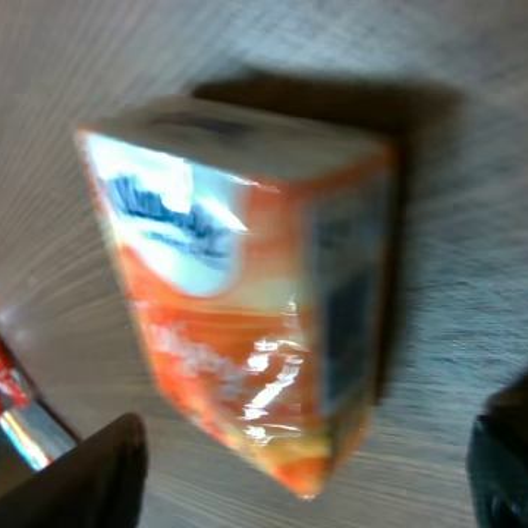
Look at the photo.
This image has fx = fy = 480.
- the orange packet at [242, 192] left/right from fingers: left by 9 millimetres
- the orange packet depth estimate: 64 millimetres
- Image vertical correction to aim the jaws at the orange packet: up
